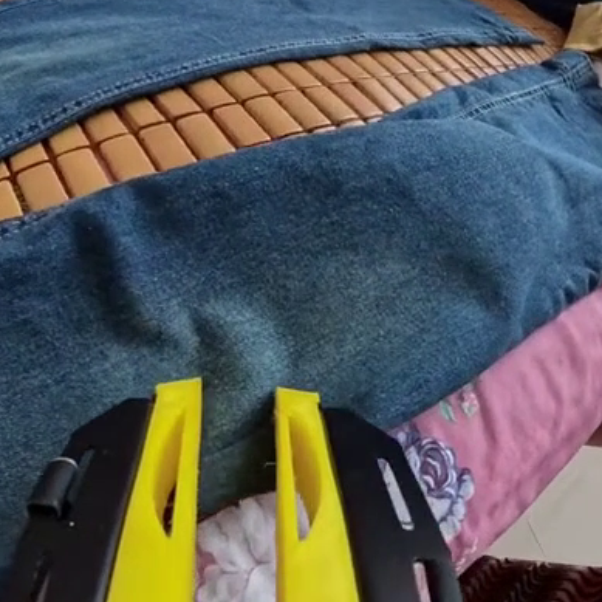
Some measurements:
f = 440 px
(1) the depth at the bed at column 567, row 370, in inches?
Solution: about 8.8in
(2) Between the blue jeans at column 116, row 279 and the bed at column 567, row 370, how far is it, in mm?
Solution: about 234mm
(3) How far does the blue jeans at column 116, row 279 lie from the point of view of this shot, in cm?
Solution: about 15.4cm
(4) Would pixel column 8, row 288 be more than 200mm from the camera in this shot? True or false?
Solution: false
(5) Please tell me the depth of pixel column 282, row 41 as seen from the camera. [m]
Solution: about 0.285m
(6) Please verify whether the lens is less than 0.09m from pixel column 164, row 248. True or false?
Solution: false
